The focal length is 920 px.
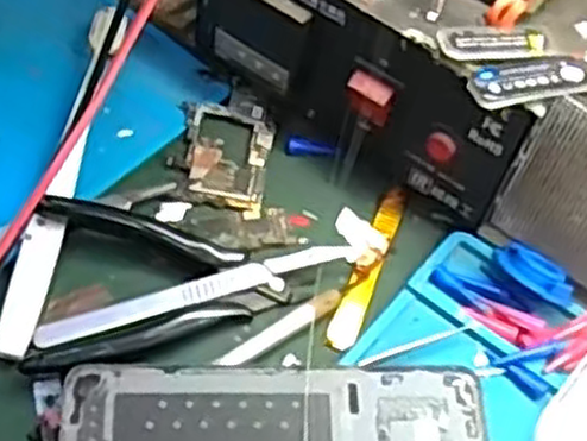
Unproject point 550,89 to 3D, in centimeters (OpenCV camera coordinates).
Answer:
(9.3, -4.7, 33.9)

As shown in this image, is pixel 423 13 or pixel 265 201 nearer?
pixel 423 13

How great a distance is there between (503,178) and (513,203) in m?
0.012

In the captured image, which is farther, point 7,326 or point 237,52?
point 237,52

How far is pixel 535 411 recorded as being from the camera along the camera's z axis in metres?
0.358

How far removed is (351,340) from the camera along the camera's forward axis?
37.2 cm

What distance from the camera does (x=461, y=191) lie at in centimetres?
39.3

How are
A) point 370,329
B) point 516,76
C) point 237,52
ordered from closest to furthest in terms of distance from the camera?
point 516,76
point 370,329
point 237,52

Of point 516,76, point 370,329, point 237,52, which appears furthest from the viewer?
point 237,52

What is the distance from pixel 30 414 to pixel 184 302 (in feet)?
0.245

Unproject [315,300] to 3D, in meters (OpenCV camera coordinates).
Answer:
(0.009, 0.032, 0.374)

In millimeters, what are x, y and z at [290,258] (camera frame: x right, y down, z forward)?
(-1, 16, 388)

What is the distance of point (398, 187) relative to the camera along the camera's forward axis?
16.42 inches

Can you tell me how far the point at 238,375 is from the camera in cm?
34.8

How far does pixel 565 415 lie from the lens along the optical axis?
1.175 feet

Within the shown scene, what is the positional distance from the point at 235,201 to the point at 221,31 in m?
0.077

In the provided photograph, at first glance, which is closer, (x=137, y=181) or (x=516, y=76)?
(x=516, y=76)

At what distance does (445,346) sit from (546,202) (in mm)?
71

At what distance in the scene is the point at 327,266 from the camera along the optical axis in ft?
1.277

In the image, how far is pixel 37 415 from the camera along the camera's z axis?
33.9cm

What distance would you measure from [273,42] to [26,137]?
0.391ft

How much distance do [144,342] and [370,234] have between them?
112 mm

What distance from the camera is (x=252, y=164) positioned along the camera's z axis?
0.417 metres
